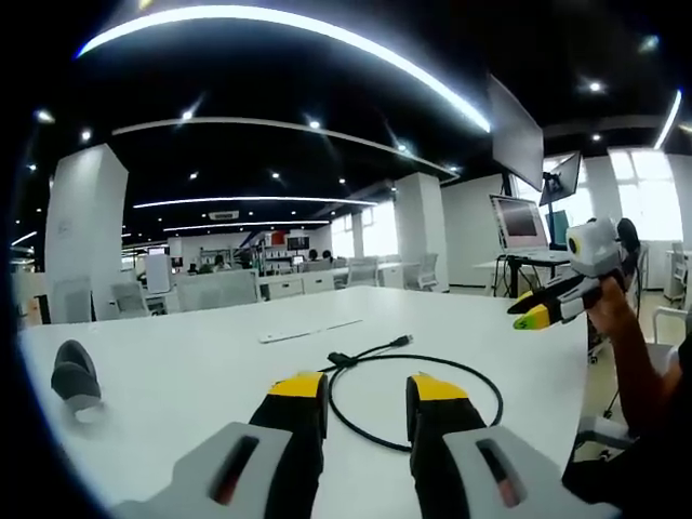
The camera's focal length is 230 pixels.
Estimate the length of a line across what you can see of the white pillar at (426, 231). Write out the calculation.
True span ≈ 112.4 cm
Opposite edges: (398, 235), (445, 230)
Span in the image = √((445 − 398)² + (235 − 230)²) = 47 px
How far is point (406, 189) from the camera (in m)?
5.055
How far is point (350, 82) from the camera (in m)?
2.258
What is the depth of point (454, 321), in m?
0.570
